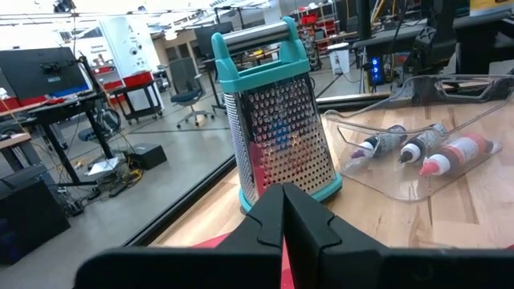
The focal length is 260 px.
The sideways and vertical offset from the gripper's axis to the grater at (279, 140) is 0.6 inches right and 1.9 inches down.
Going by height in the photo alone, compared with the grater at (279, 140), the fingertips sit lower.
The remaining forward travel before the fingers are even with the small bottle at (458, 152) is 10.6 inches.
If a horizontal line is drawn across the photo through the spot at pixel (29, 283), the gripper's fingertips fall above it.
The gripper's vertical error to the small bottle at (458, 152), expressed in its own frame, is 3.4 inches down.
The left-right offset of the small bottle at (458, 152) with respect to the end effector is 11.4 inches right.
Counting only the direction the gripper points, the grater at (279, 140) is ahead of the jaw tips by 8.6 inches.
